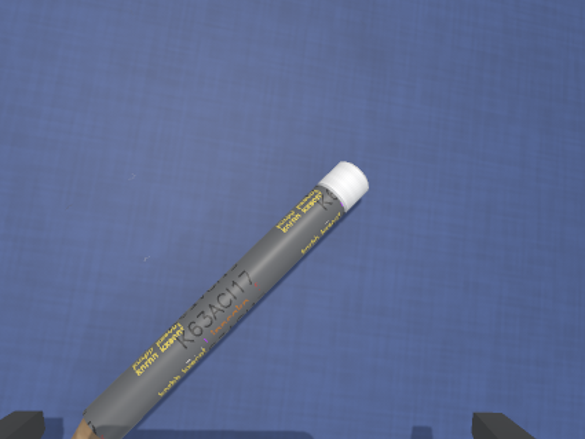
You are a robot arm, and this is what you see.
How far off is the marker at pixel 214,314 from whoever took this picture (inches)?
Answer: 5.0
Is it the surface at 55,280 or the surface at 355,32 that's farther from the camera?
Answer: surface at 355,32
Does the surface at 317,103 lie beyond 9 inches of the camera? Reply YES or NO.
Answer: NO.
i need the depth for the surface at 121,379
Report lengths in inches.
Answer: 4.8
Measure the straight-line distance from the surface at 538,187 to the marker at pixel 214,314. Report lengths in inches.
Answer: 4.8
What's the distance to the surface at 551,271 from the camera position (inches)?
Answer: 6.4
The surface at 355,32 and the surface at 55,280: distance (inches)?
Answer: 5.1
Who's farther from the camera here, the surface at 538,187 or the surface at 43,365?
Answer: surface at 538,187
